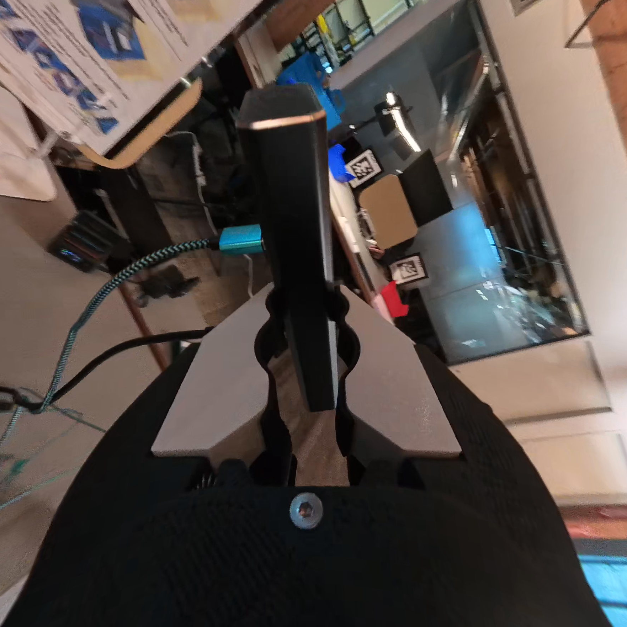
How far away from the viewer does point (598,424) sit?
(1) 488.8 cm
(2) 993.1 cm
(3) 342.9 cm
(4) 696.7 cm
3
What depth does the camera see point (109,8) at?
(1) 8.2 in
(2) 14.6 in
2
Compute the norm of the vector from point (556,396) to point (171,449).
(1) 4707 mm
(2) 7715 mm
1
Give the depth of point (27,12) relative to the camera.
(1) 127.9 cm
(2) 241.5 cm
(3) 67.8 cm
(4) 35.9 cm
4
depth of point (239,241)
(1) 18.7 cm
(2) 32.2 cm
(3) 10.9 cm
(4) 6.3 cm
3
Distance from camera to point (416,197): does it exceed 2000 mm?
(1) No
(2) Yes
1
